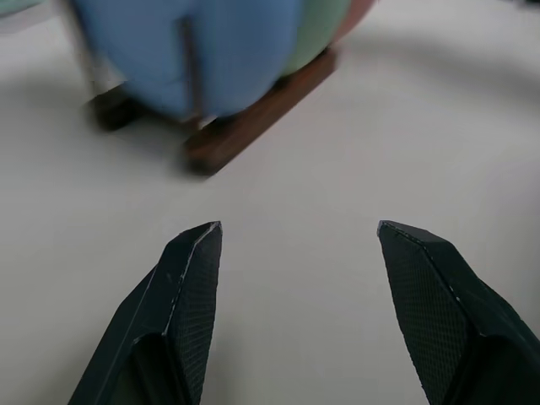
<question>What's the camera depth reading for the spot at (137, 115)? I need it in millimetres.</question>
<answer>I'd say 276 mm.</answer>
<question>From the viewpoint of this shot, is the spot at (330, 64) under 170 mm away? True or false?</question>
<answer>false</answer>
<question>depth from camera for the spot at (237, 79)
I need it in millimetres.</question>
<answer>Close to 189 mm.</answer>
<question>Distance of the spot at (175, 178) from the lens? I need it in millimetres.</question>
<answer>236 mm from the camera.</answer>
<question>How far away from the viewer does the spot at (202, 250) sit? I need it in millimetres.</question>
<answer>It's roughly 83 mm from the lens.</answer>
